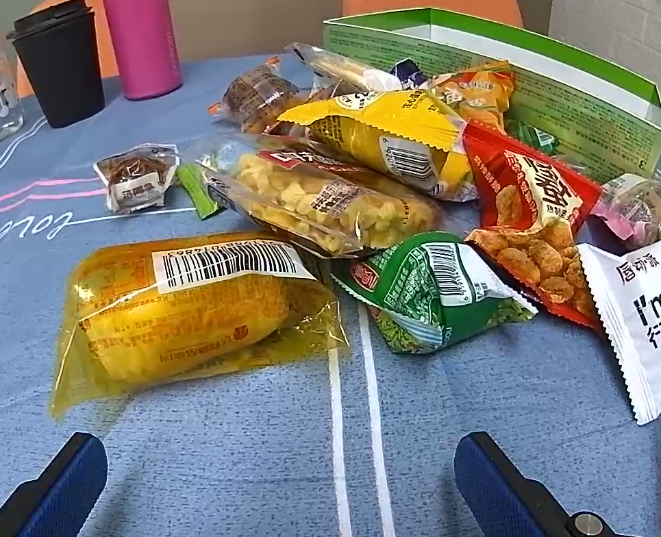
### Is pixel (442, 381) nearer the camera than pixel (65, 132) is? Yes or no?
Yes

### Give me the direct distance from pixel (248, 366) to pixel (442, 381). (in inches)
Best guess: 2.9 inches.

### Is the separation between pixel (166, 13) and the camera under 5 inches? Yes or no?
No

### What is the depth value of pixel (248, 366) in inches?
The camera is 6.0 inches from pixel (248, 366).

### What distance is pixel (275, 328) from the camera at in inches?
Estimated at 5.9 inches.

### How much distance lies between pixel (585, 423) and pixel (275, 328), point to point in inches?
About 5.0 inches.

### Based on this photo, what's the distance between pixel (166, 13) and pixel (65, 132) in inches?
I'd say 6.1 inches.

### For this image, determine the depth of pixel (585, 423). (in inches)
Close to 5.3 inches.

